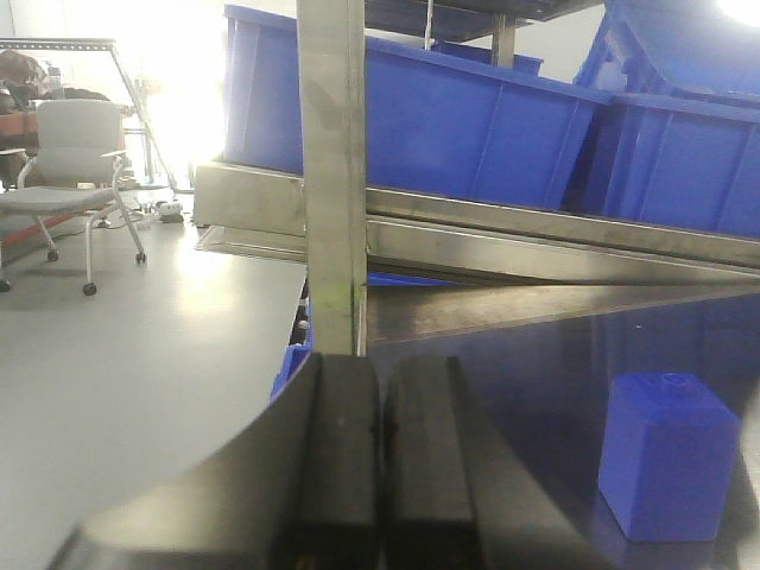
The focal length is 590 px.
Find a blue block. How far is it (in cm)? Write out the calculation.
Location: (666, 458)
Endpoints: (657, 540), (680, 373)
Apparent size = √((680 - 657)² + (540 - 373)²) = 169 px
Physical size ≈ 8.2 cm
Distance = focal length · physical size / apparent size = 590 · 8.2 / 169 = 28.6 cm
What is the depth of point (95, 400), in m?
1.722
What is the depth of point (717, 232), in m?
0.708
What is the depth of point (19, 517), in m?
1.275
